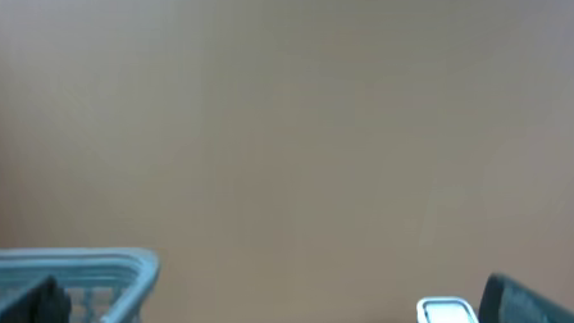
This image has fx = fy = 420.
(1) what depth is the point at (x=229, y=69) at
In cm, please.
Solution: 71.2cm
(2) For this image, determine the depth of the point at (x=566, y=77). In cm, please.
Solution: 71.6cm
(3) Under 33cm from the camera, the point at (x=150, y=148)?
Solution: no
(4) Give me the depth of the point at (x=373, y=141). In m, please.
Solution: 0.737m
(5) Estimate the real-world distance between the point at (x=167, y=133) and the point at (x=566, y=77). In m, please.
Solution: 0.698m
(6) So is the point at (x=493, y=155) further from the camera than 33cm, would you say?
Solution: yes
